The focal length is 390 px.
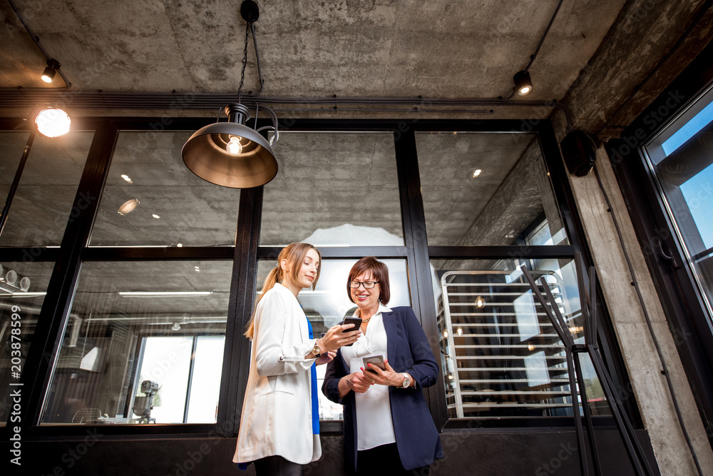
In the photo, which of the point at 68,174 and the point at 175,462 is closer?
the point at 175,462

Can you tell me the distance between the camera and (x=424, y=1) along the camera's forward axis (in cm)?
271

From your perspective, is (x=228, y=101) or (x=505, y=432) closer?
(x=505, y=432)

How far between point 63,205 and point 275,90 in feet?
6.53

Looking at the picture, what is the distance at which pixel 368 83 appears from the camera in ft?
10.9

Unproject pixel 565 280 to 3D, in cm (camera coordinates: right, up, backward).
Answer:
(164, -33, -307)

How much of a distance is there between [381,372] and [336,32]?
8.06 ft

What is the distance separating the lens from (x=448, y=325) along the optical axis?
9.39 feet

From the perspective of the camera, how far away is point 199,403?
2.69 metres

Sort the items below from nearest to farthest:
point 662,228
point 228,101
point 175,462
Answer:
point 175,462 → point 662,228 → point 228,101

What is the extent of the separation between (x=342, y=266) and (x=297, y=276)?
48.3 inches

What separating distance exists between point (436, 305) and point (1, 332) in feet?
10.5

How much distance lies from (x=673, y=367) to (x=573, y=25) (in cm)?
249

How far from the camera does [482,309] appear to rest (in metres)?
2.95

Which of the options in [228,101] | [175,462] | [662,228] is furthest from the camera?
[228,101]

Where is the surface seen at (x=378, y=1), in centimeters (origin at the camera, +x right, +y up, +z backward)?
(15, 164, -270)

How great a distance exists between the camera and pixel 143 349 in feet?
12.2

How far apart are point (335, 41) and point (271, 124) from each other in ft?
3.25

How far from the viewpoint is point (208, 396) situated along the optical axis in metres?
2.63

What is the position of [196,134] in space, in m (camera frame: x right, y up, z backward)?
(-0.85, 0.55, -2.06)

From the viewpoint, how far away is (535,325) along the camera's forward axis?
292 centimetres

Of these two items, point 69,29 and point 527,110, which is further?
point 527,110

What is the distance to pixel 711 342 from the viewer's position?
8.18ft
